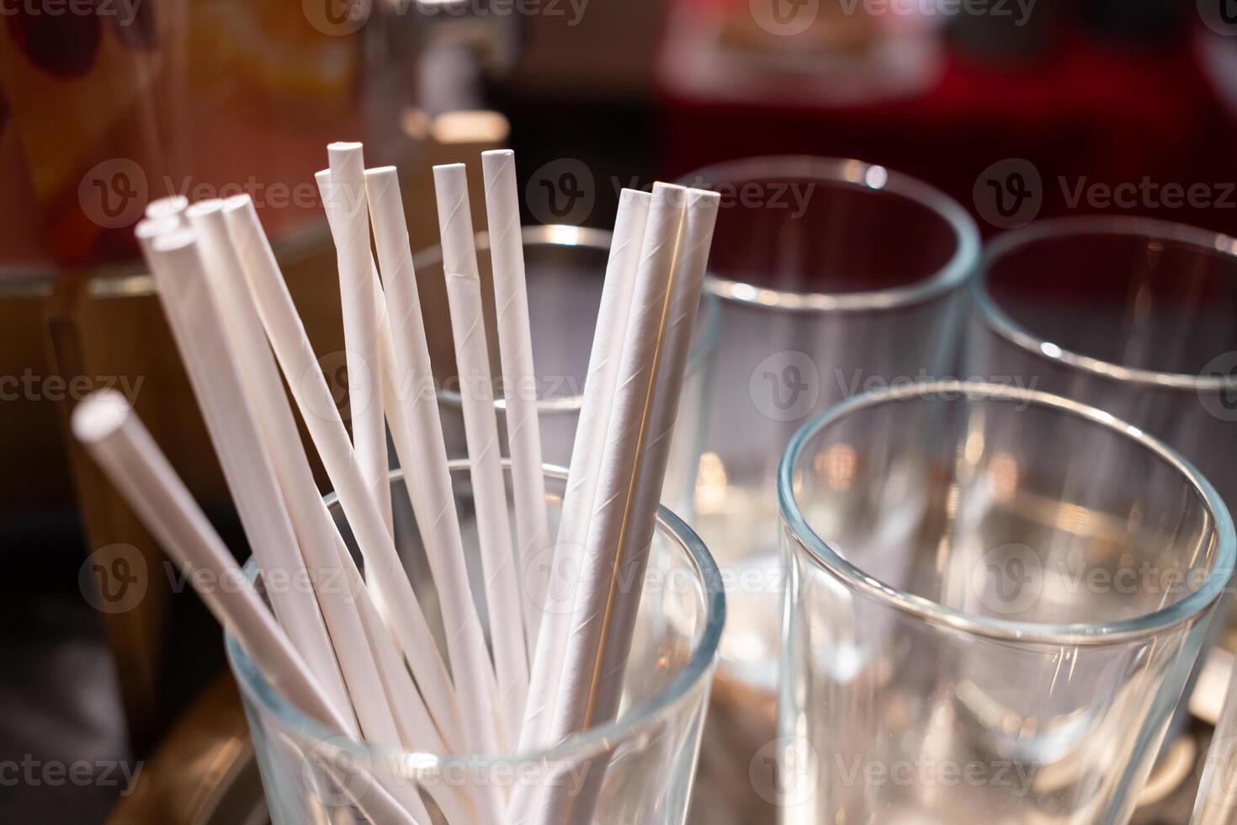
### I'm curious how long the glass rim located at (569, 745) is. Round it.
8 cm

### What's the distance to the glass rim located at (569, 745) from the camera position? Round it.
28 cm

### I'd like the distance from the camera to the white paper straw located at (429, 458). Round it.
31 cm

